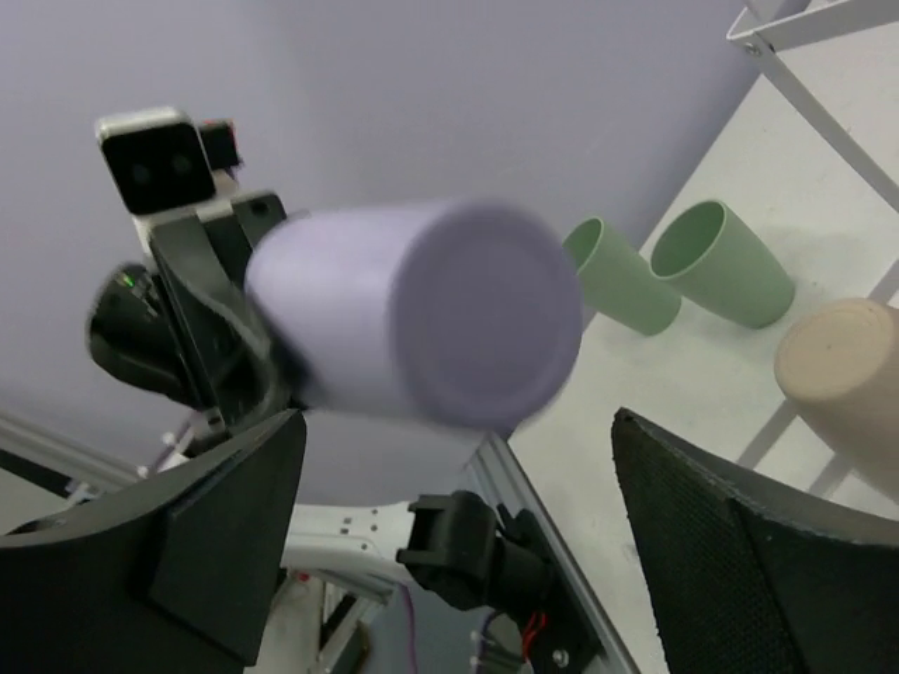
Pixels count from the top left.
(1) In this image, how far are the gripper's fingertips from the tan cup at (837, 357)?
Solution: 18.0 centimeters.
(2) Robot self-check: advance 50 centimeters in gripper direction; still short of the pale green cup at (620, 287)?
Solution: No.
(3) Looking at the image, is the pale green cup at (620, 287) situated on the gripper's left or right?
Solution: Right.
